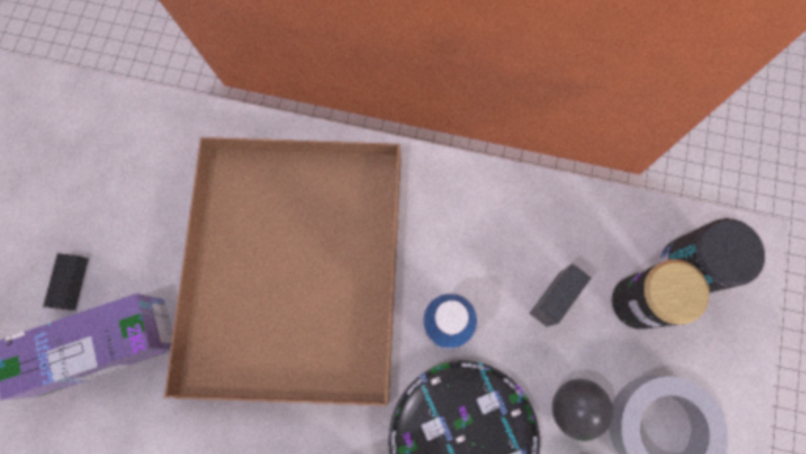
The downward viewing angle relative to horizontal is 77°.
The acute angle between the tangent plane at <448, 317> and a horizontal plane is 0°.
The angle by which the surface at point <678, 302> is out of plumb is 90°.
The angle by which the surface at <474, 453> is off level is 0°.
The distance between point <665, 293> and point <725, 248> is 8.8 cm.
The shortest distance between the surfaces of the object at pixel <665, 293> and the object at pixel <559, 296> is 4.3 cm.
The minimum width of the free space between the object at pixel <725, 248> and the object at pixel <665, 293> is 1.0 cm.
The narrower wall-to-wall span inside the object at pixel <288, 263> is 24.2 cm.
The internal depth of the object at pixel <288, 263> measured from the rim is 3.7 cm.
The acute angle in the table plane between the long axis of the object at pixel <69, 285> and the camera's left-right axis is 83°.
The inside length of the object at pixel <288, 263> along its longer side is 30.4 cm.
